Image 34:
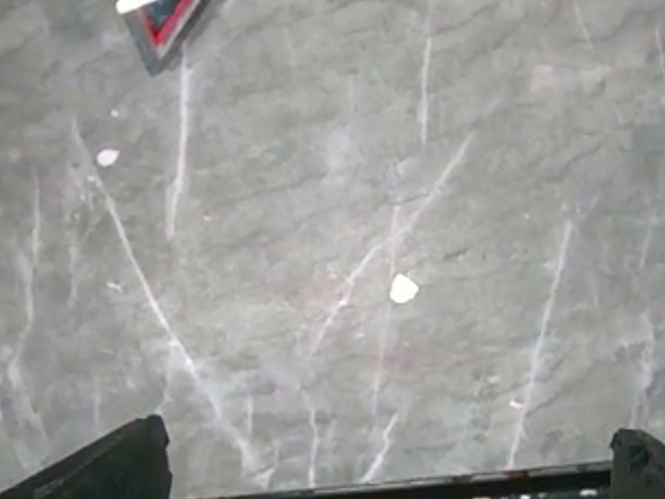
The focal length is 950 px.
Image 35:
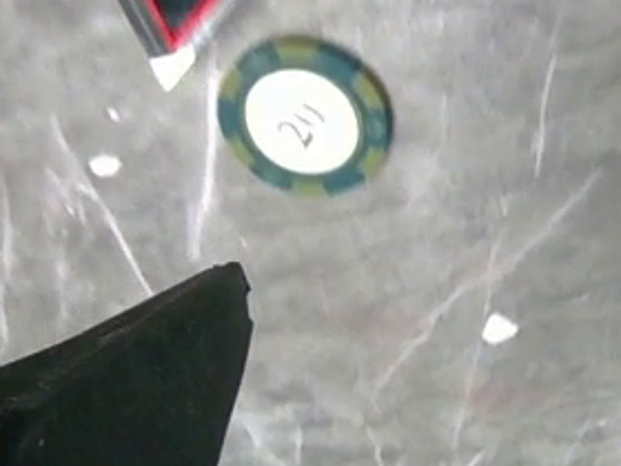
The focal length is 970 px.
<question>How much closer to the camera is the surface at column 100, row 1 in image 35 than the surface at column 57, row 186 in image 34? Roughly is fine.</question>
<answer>11cm.</answer>
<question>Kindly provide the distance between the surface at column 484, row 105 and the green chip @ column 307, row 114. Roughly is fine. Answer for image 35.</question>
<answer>4cm.</answer>
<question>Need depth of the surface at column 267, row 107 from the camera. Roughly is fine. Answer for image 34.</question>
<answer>30cm.</answer>
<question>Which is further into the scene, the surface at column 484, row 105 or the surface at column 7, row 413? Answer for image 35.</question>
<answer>The surface at column 484, row 105.</answer>
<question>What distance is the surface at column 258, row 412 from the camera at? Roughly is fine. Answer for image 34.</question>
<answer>34cm.</answer>
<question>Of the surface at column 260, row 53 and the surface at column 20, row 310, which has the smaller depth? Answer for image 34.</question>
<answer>The surface at column 260, row 53.</answer>
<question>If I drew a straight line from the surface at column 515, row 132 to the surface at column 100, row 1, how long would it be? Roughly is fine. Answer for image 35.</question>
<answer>10cm.</answer>
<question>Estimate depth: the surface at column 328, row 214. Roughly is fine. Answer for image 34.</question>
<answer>31cm.</answer>
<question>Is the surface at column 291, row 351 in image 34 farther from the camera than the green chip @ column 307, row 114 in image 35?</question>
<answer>Yes.</answer>
